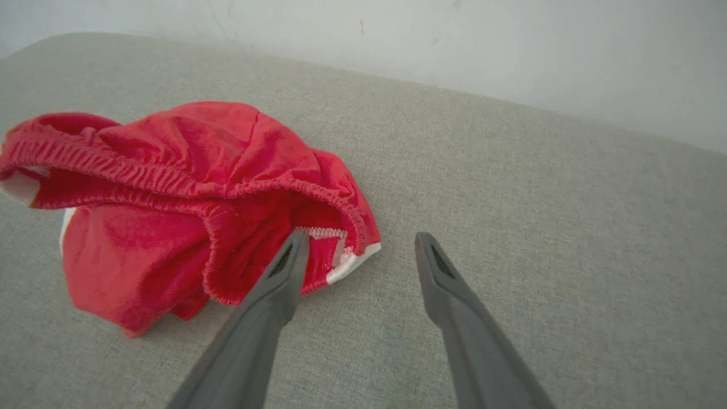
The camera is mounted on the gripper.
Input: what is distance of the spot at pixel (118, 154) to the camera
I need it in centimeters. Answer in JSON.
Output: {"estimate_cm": 13.1}
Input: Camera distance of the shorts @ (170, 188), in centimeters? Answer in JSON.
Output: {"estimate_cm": 12.7}
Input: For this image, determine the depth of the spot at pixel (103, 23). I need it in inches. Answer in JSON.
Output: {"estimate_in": 22.1}
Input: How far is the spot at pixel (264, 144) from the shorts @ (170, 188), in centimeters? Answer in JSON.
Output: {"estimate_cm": 5.5}
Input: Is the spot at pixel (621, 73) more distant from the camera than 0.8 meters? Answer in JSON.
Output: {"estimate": false}
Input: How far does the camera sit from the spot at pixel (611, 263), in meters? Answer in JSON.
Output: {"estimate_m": 0.182}
